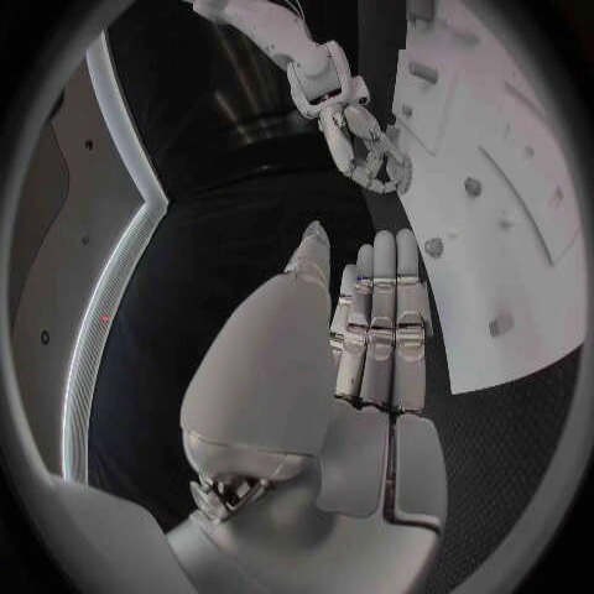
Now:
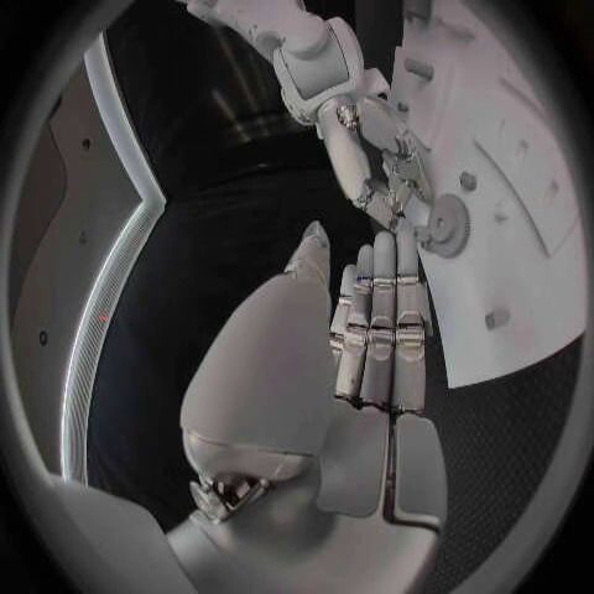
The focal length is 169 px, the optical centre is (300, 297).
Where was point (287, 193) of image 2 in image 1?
[289, 195]
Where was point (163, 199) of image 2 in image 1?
[166, 201]
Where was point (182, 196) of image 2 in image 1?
[184, 197]
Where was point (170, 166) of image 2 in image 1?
[172, 167]
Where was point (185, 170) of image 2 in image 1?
[186, 171]
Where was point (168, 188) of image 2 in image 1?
[171, 189]
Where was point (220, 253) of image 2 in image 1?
[222, 254]
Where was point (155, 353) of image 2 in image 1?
[156, 353]
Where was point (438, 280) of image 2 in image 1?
[441, 283]
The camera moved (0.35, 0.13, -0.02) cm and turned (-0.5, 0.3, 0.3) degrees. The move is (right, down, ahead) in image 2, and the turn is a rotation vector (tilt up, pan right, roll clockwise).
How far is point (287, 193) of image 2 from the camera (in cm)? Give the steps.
Match in image 1: (289, 195)
Lens distortion: too large to triangulate
Estimated depth ≈ 102.8 cm
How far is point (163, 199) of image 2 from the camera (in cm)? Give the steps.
Match in image 1: (166, 201)
Lens distortion: too large to triangulate
Estimated depth ≈ 121.9 cm
